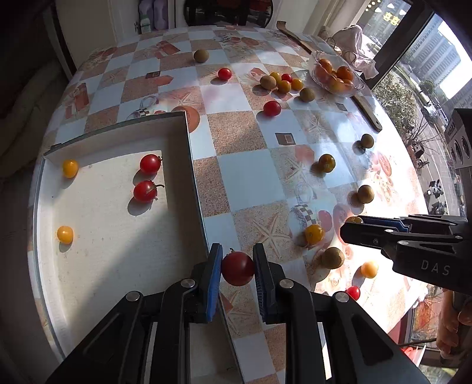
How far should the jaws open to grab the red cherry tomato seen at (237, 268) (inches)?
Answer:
0.9 inches.
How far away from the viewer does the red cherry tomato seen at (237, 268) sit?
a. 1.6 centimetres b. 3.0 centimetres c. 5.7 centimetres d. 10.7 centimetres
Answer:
d.
